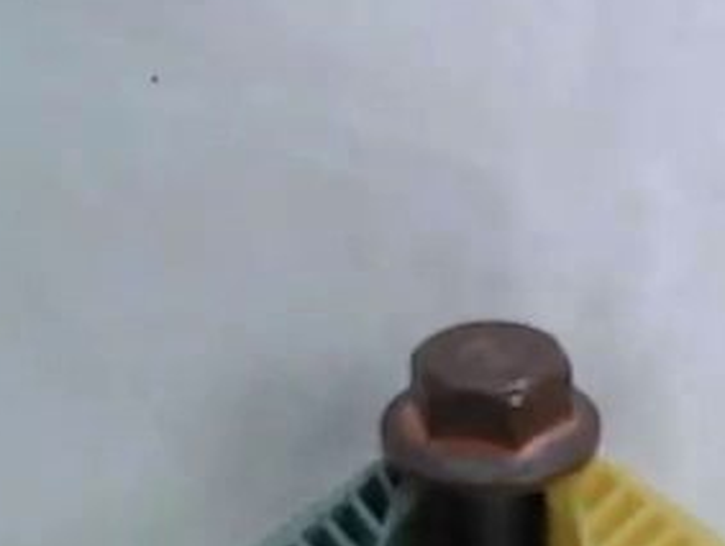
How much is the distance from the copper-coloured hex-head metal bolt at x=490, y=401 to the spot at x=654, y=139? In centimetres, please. Approximately 5.1cm.
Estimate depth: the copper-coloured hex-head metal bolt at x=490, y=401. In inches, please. 4.4in or so.
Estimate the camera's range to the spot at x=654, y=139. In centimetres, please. 14.4cm.
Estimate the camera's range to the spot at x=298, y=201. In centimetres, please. 15.2cm.
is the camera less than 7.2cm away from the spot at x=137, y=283 No.
